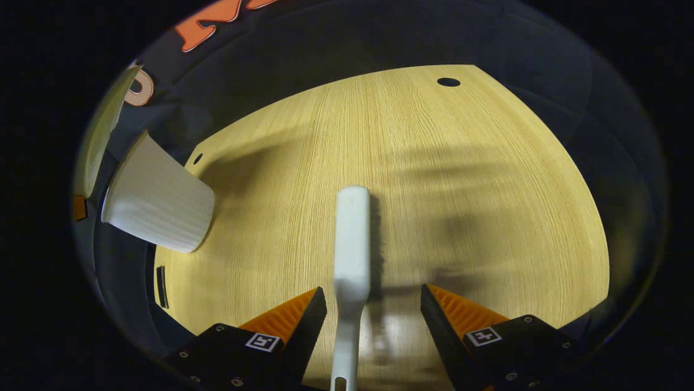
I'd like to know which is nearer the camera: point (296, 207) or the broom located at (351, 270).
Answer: The broom located at (351, 270) is closest.
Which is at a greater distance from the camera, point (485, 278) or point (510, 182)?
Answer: I think point (510, 182).
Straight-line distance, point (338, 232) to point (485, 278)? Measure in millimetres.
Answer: About 155 mm apart.
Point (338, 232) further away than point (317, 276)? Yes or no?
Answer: no
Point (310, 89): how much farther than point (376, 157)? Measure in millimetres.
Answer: My estimate is 196 mm.
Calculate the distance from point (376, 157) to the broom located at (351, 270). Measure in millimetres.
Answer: roughly 170 mm
